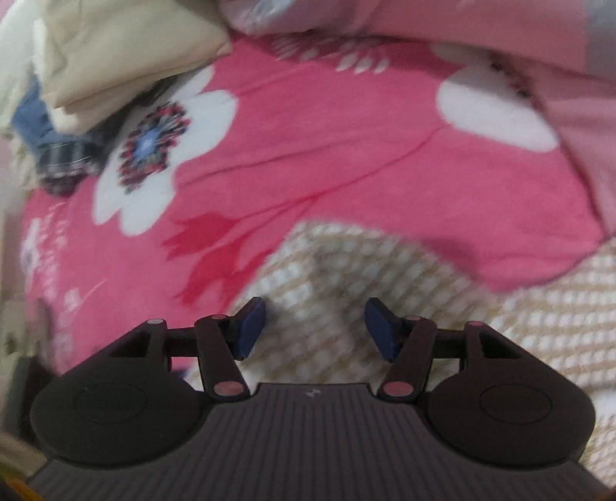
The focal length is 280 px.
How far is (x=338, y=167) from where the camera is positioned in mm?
212

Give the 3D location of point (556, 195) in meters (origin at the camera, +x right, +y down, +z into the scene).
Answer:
(0.173, -0.030, 0.147)

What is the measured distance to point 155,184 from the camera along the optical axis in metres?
0.28

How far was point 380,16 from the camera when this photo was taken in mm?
164

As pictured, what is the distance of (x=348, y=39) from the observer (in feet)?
0.76

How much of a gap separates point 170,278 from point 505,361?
10.38 inches

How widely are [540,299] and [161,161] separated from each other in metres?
0.37

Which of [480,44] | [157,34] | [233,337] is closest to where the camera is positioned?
[233,337]

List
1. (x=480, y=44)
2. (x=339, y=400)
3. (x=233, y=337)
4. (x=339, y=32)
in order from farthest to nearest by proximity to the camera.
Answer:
1. (x=339, y=32)
2. (x=480, y=44)
3. (x=233, y=337)
4. (x=339, y=400)

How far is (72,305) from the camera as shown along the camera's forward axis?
0.980 feet

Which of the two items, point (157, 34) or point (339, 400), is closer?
point (339, 400)

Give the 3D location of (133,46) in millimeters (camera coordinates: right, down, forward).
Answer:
(-218, -233, 240)

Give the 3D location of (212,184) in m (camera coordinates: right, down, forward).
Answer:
(-0.093, -0.050, 0.254)

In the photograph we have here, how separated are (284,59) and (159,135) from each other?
7.03 inches

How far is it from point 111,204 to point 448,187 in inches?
15.24

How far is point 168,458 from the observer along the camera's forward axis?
0.107 feet

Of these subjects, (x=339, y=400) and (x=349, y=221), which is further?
(x=349, y=221)

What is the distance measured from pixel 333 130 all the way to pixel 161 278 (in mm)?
209

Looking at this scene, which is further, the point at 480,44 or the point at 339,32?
the point at 339,32

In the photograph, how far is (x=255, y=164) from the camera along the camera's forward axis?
0.24 m

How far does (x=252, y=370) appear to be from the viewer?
0.16 m

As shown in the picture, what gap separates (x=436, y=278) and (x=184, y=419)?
0.473 feet

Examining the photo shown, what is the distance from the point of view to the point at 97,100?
0.853 ft
